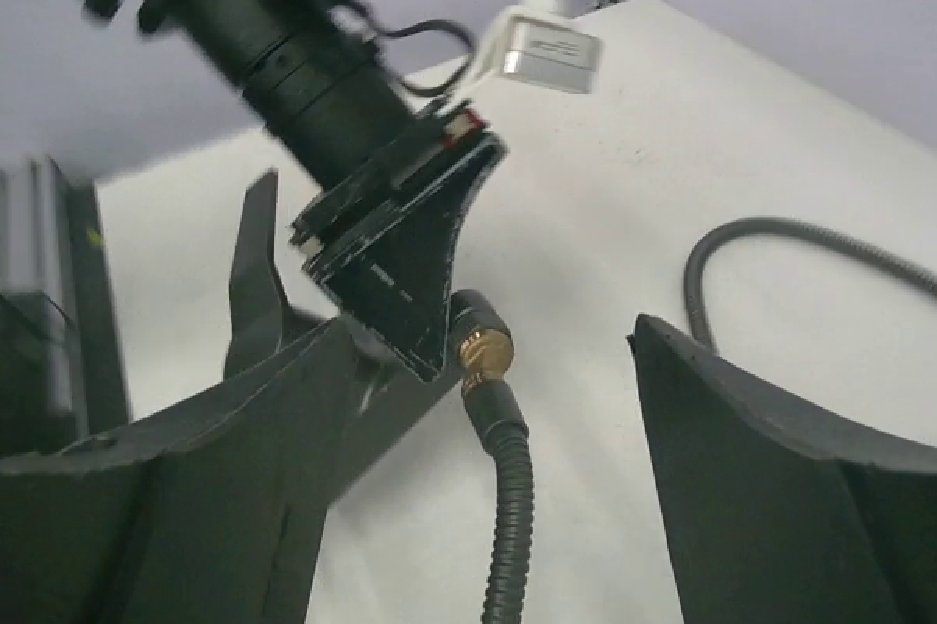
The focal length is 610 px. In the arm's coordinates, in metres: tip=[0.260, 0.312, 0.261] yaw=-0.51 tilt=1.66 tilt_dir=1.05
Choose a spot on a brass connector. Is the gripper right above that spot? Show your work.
Brass connector: pixel (487, 353)
Spot straight below the gripper: (526, 486)
Error right in the picture: about -0.017 m
Error up in the picture: about 0.068 m
Picture right, in the arm's axes = (cos(yaw), sin(yaw)) = (cos(-0.51), sin(-0.51)) = (0.873, -0.488)
Picture up, in the arm's axes = (-sin(yaw), cos(yaw)) = (0.488, 0.873)
Move = error right * picture right + error up * picture up = -0.017 * (0.873, -0.488) + 0.068 * (0.488, 0.873) = (0.018, 0.068) m
Target = tip + move = (0.260, 0.312) + (0.018, 0.068) = (0.278, 0.380) m
Distance to move = sqrt(0.018^2 + 0.068^2) = 0.070 m
Lined up (within 0.02 m)? 0.070 >= 0.02, so no
